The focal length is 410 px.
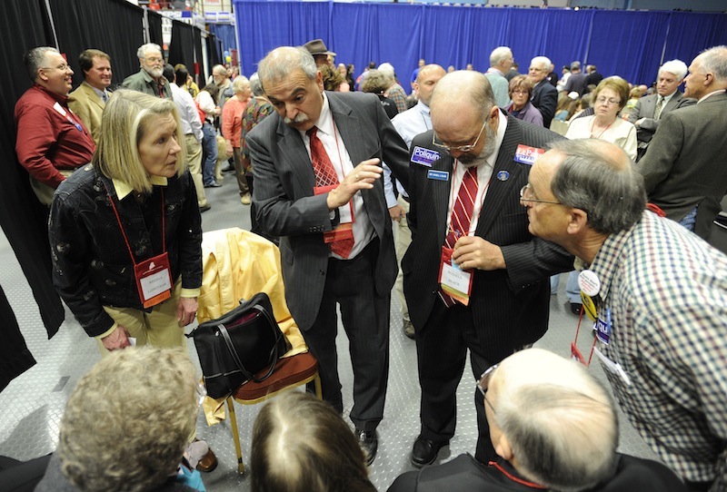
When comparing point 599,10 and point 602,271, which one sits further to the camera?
point 599,10

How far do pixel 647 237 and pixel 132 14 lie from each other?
730 centimetres

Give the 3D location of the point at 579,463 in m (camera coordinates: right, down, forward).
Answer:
(0.39, 0.39, 0.75)

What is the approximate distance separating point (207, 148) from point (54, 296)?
12.1 feet

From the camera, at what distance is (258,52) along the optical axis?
12.9 meters

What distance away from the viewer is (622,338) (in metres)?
1.02

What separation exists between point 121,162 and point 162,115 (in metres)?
0.22

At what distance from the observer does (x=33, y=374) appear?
101 inches

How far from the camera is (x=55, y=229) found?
1.48m

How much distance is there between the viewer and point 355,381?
2074 mm

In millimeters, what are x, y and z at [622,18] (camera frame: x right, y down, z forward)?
(9030, -7923, 14414)

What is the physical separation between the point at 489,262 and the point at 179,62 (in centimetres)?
1001

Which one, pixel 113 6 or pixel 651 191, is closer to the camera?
pixel 651 191

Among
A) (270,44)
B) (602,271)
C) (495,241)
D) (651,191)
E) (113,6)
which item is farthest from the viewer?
(270,44)

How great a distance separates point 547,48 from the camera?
569 inches

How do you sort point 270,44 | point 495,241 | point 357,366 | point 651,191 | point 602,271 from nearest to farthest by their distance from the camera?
point 602,271, point 495,241, point 357,366, point 651,191, point 270,44

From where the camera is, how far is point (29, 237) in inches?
114

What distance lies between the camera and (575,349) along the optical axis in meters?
1.38

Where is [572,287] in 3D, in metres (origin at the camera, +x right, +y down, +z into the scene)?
(1.68, 0.33, 3.34)

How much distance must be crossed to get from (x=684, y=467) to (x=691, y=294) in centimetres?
48

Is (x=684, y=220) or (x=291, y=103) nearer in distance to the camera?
(x=291, y=103)

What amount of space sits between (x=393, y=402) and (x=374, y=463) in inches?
16.5

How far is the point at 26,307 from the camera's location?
10.6 feet
